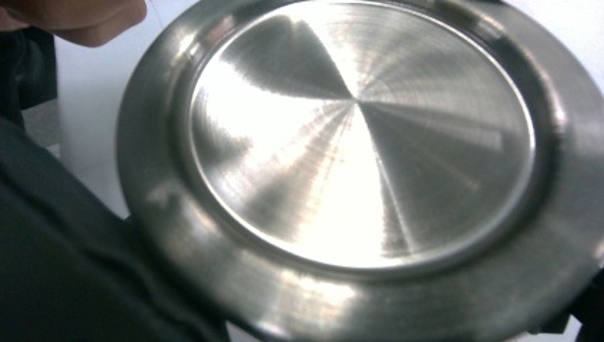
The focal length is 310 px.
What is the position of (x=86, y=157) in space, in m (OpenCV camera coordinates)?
(-0.161, -0.010, 0.230)

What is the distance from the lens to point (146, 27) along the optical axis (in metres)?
0.32

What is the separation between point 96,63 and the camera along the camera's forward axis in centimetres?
29.4

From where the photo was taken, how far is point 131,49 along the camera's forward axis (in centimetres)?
30.4

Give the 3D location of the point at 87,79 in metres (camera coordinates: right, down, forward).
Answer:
(-0.197, -0.084, 0.282)

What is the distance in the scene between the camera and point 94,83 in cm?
27.8

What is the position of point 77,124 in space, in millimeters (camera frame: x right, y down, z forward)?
(-182, -37, 250)

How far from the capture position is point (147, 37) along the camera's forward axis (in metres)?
0.31

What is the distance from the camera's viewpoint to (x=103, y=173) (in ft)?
0.72

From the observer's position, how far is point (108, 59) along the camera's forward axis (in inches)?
11.70

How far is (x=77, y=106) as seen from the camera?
0.26 meters

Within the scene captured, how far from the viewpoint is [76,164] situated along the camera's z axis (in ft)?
0.74
